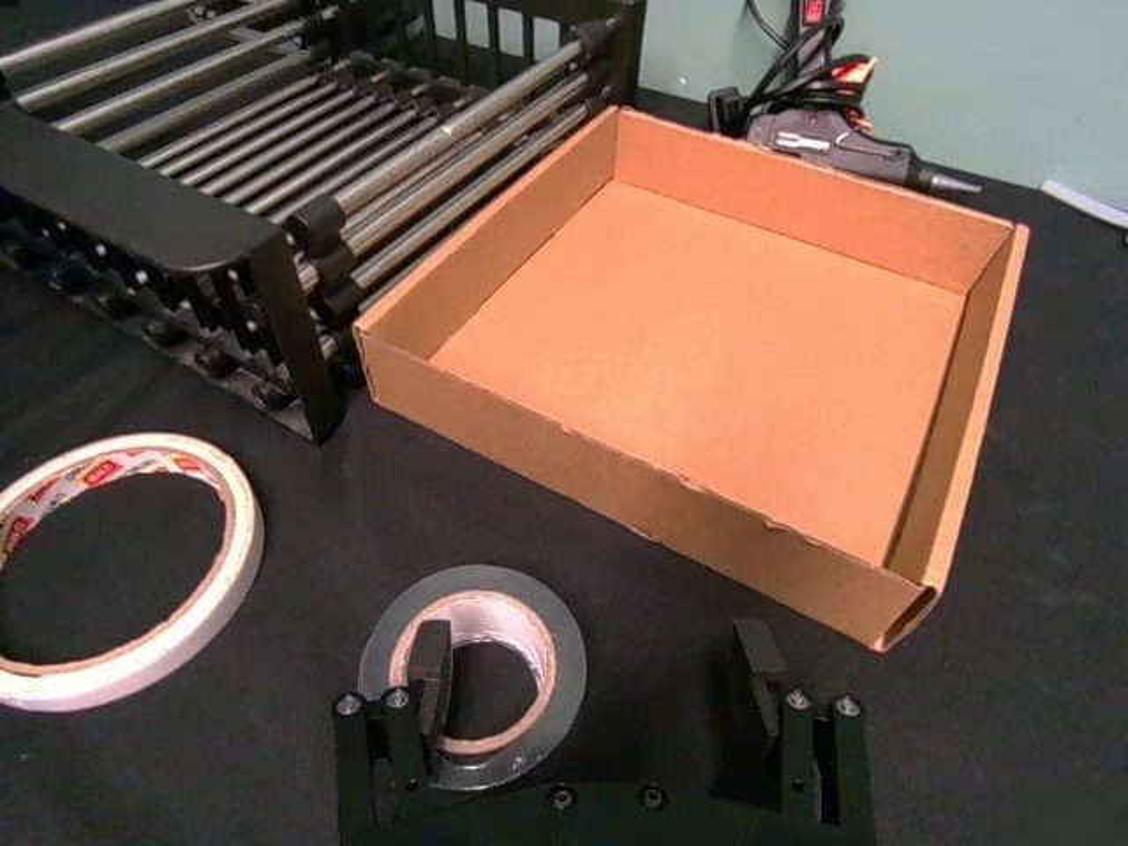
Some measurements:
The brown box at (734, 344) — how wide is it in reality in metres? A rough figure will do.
0.20
